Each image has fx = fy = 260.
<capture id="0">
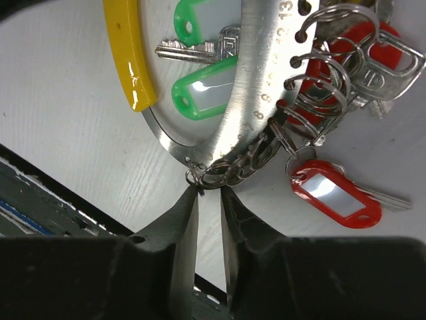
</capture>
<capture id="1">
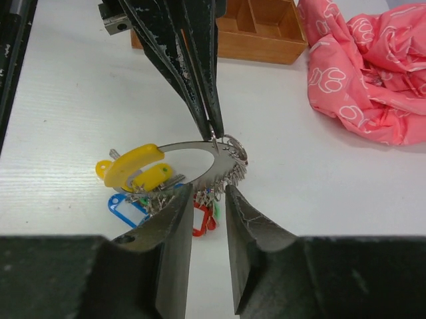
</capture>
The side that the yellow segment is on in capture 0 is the left.
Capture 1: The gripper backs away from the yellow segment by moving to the right.
